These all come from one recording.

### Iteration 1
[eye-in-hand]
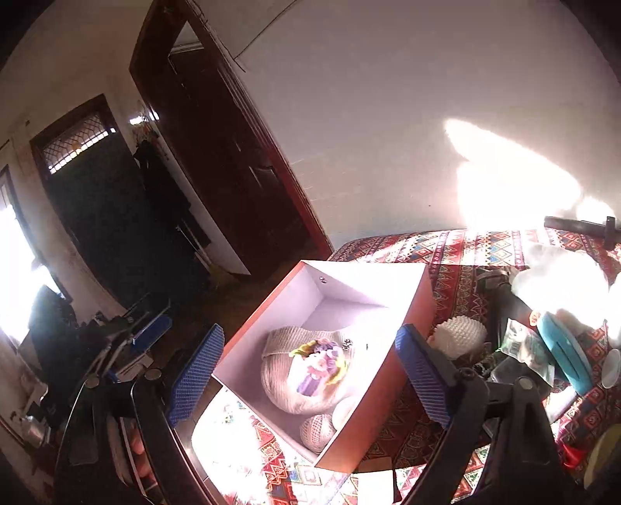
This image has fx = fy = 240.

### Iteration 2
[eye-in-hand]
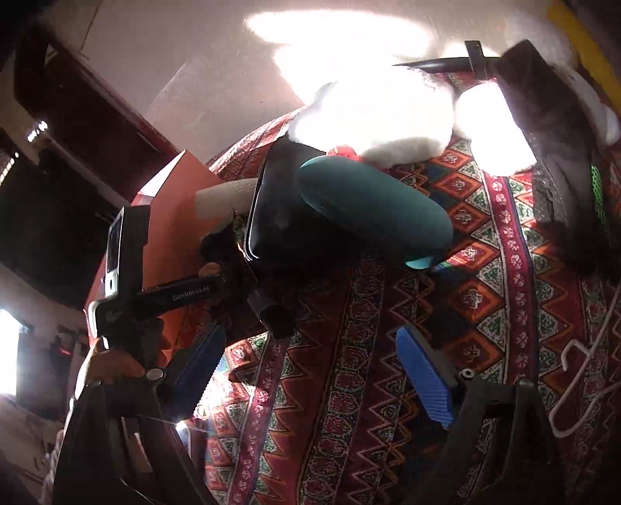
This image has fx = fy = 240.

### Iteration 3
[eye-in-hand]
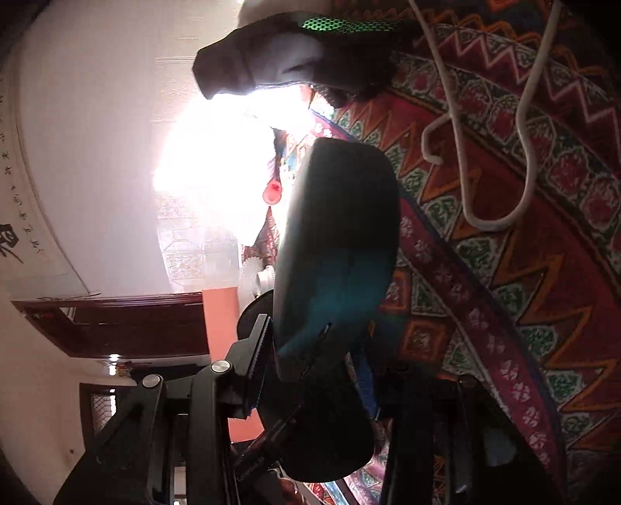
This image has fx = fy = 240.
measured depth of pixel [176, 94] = 423 mm
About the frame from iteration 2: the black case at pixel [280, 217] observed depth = 223 mm
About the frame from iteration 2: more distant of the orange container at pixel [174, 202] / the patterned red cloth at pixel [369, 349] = the orange container
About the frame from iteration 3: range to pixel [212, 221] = 771 mm
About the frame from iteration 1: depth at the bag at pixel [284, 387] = 354 mm
